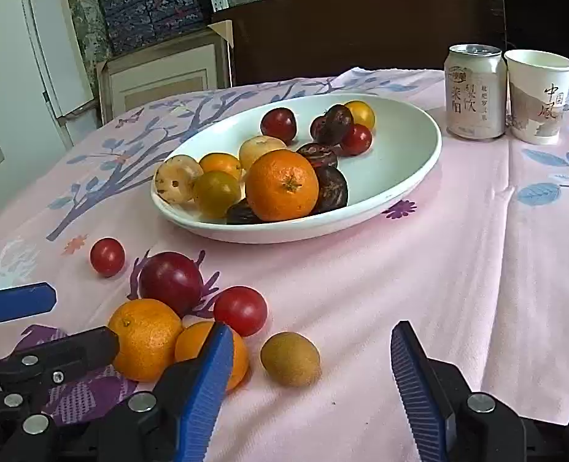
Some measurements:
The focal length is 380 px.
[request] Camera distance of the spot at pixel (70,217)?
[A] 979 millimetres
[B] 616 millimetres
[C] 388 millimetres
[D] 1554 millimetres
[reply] C
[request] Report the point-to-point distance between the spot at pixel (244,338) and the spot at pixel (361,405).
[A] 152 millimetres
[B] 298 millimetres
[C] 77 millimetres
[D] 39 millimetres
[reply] C
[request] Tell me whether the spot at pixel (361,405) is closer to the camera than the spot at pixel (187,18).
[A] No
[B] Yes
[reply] B
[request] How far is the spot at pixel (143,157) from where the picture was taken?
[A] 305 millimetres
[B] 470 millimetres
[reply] B
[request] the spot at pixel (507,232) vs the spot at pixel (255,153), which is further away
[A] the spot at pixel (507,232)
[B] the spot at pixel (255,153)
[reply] B
